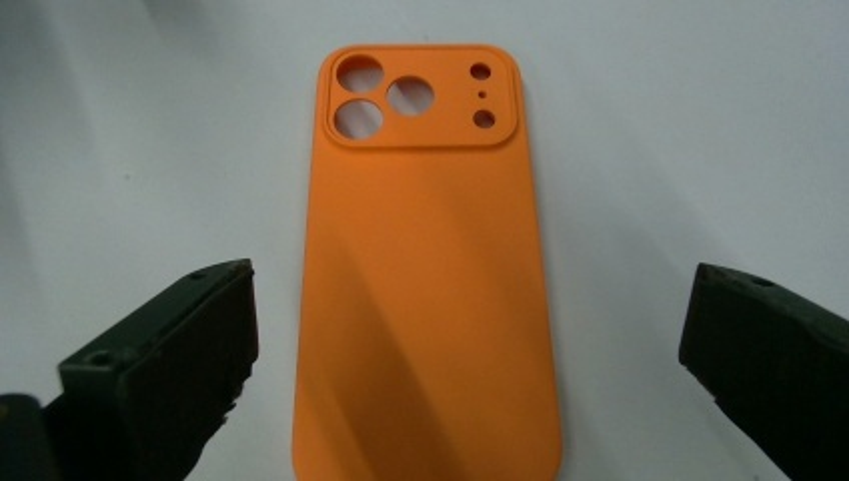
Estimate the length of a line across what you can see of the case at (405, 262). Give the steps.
True size ≈ 7.3 cm
Endpoints: (305, 262), (541, 262)
Apparent size = 541 − 305 = 236 px
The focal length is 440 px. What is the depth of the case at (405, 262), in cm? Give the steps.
Distance from the camera = focal length × true size / apparent size = 440 × 7.3 / 236 = 13.6 cm
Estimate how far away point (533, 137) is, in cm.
16.3
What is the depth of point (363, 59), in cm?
15.9
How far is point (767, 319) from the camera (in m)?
0.070
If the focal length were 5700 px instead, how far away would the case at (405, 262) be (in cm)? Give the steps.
Distance from the camera = focal length × true size / apparent size = 5700 × 7.3 / 236 = 176.3 cm
